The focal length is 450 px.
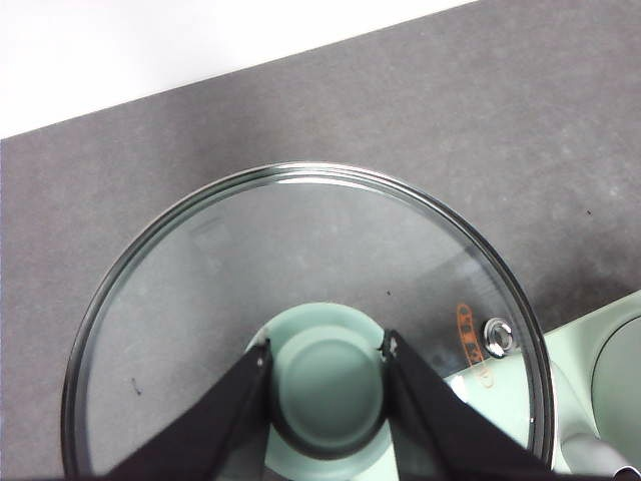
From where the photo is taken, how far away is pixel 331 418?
10.3 centimetres

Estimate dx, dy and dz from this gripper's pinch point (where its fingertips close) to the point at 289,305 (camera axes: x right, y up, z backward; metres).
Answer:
(-0.036, -0.030, -0.296)

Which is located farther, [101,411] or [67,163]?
[67,163]

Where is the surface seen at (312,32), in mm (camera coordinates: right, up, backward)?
(-17, 230, -503)

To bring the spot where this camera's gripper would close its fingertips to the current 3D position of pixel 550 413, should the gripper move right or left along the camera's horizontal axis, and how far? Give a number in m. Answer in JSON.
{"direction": "right", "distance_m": 0.073}

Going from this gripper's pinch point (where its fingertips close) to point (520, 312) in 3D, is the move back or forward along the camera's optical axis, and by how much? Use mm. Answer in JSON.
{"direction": "forward", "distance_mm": 40}

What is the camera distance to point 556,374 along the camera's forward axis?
13.00 inches

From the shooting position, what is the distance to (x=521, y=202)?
0.460 metres

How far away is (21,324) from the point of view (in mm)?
394

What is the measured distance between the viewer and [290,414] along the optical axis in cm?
10.3

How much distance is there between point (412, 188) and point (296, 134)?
12.96 inches

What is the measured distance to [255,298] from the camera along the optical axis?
16.33 inches

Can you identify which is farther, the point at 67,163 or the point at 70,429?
the point at 67,163

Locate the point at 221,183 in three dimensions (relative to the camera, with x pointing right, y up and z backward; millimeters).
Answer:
(-39, 21, -166)

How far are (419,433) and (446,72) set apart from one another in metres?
0.503

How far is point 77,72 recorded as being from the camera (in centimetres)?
42.5

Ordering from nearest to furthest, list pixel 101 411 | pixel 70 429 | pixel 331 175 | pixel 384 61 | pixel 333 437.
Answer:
1. pixel 333 437
2. pixel 70 429
3. pixel 331 175
4. pixel 101 411
5. pixel 384 61

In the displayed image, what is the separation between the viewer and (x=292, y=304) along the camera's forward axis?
0.420 metres

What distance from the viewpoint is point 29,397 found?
374 mm

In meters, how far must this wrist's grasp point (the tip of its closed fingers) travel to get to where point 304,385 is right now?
0.019

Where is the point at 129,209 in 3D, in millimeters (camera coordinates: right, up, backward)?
(-191, 30, -439)

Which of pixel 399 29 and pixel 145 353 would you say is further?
pixel 399 29

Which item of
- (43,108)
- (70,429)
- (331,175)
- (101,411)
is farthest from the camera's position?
(43,108)

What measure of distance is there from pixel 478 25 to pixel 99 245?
487 mm

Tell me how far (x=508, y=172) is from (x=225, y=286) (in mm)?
307

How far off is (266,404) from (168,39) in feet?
1.383

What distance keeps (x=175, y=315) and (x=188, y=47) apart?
0.857ft
